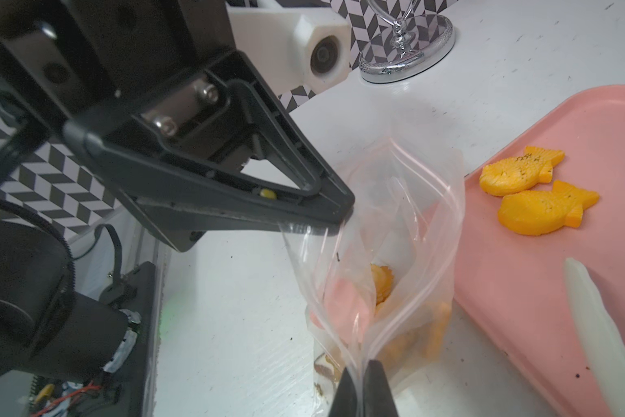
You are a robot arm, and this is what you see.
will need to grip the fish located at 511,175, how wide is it 2.7 centimetres
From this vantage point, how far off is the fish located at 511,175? 20.6 centimetres
